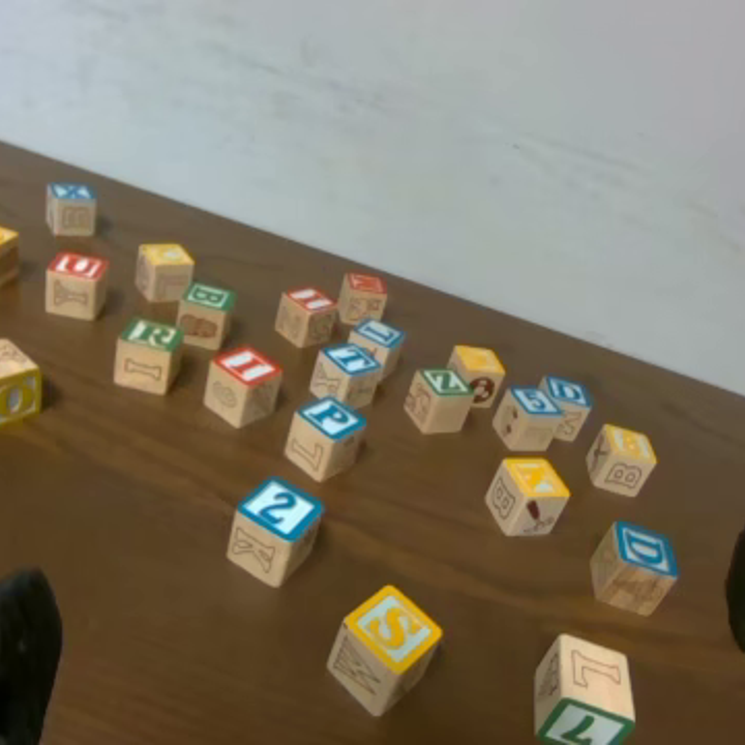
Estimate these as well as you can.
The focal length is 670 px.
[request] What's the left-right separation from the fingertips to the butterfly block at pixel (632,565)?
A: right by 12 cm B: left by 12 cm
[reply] A: right by 12 cm
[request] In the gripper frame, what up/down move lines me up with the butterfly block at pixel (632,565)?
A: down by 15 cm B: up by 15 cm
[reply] A: down by 15 cm
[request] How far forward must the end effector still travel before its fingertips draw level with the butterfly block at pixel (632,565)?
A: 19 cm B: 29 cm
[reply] A: 19 cm
